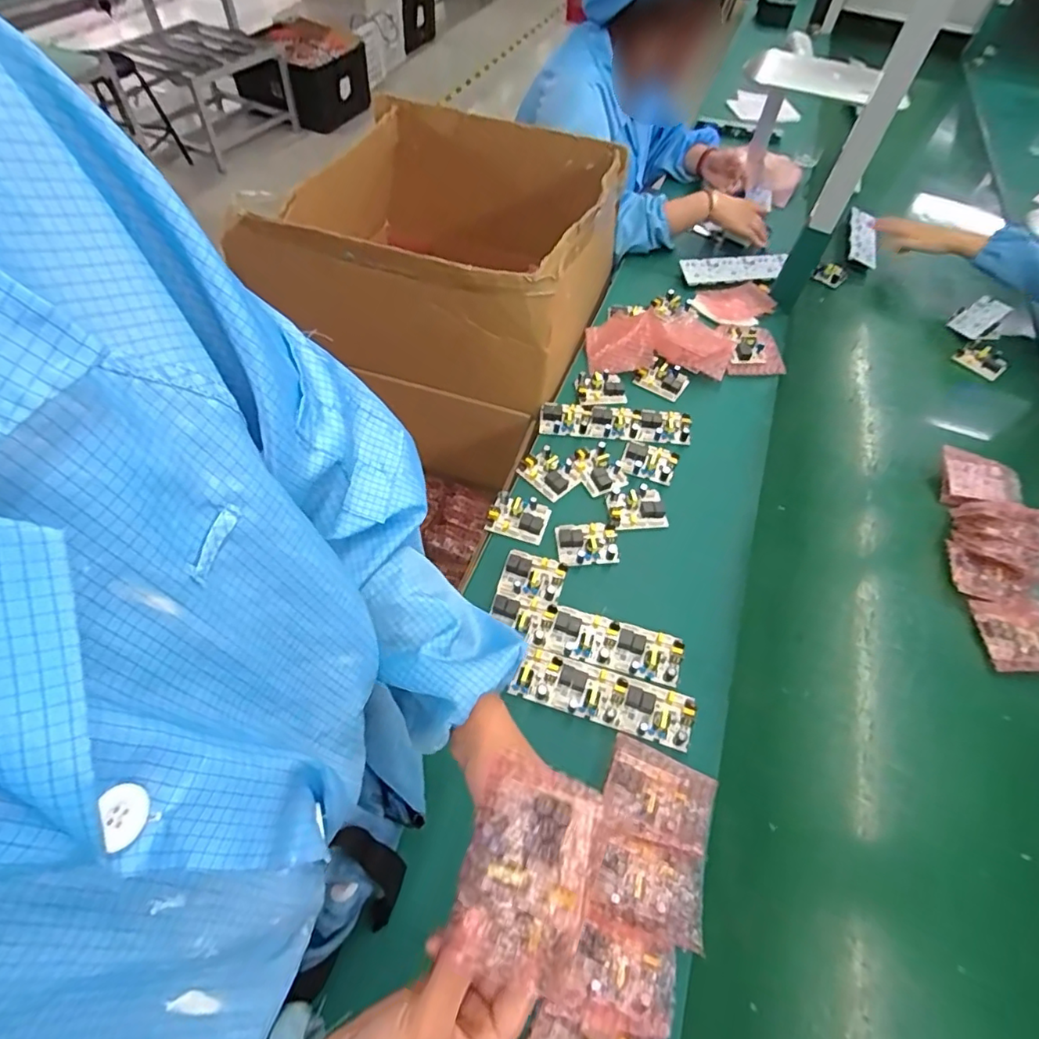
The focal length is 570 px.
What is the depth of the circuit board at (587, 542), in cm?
77.8
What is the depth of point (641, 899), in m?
0.528
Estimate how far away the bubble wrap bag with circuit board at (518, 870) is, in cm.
32.7
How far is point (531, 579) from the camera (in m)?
0.736
